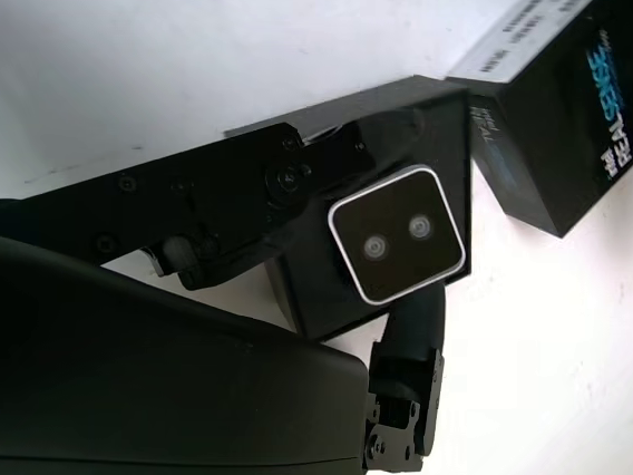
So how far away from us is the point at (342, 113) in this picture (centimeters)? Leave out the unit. 16.1
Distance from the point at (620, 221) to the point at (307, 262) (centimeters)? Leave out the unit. 25.3
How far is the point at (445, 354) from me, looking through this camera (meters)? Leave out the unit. 0.276
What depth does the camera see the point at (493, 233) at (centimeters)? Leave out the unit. 25.1
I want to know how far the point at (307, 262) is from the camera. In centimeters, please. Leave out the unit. 16.3
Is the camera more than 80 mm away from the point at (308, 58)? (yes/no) yes
